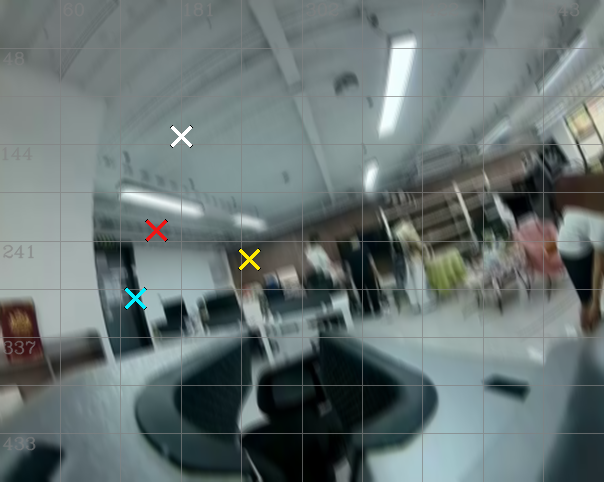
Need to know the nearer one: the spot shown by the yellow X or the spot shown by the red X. spot shown by the red X
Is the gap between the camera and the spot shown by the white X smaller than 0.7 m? no
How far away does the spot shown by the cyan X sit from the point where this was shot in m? 3.00
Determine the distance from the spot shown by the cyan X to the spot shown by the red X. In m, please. 1.44
